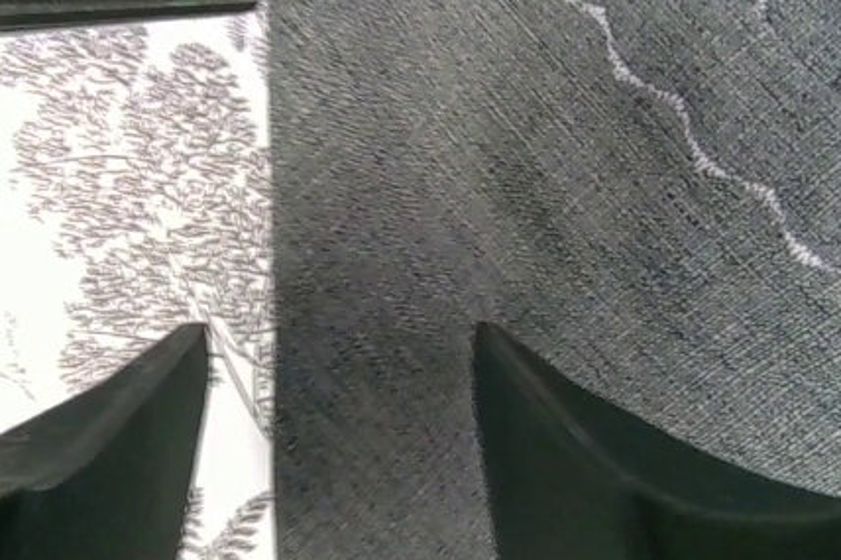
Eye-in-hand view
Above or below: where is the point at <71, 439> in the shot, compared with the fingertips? below
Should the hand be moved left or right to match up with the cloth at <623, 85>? right
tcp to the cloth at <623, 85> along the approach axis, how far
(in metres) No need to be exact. 0.04
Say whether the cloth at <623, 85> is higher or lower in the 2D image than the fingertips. higher
